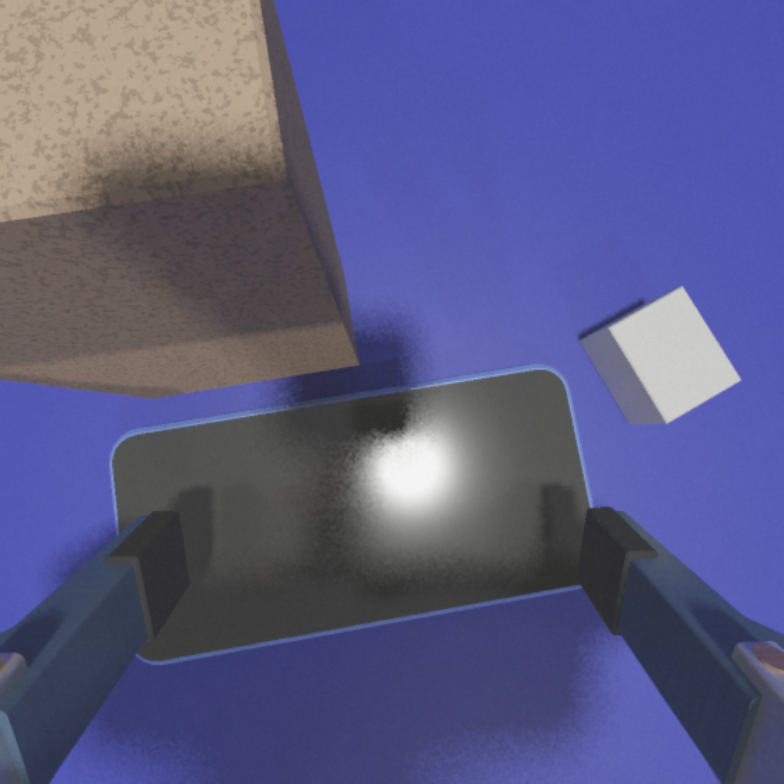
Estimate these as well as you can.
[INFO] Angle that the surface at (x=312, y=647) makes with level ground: 0°
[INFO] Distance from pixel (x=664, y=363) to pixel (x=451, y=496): 7.6 cm
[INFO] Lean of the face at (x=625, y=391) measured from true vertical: 0°
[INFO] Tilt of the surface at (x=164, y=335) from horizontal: 90°
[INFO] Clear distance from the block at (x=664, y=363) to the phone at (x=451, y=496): 1.4 cm
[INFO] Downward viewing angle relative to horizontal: 85°
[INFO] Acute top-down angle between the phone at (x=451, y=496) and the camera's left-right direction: 9°
